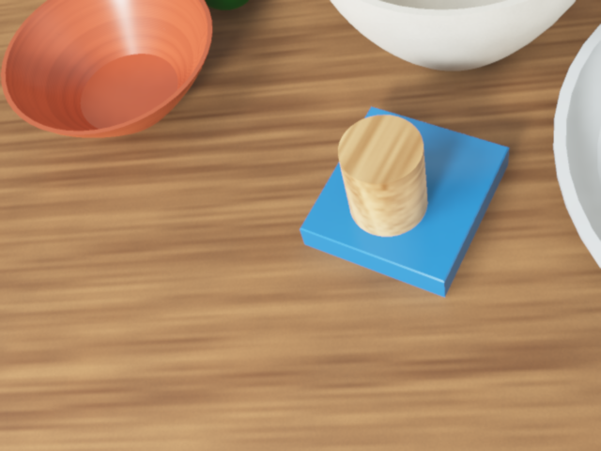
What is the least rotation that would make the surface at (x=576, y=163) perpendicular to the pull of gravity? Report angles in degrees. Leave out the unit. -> 41
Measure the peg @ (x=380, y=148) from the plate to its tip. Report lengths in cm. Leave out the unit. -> 3.3
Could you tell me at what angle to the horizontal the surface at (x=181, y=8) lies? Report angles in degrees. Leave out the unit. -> 55
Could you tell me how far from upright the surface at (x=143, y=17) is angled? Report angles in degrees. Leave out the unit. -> 38
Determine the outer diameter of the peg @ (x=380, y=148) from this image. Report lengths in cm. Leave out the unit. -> 2.8
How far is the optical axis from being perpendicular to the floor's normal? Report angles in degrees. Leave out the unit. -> 57
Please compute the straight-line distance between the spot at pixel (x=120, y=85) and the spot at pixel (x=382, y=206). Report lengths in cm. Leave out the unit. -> 14.9
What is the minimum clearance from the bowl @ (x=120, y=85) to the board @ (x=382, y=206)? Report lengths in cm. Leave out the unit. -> 6.5
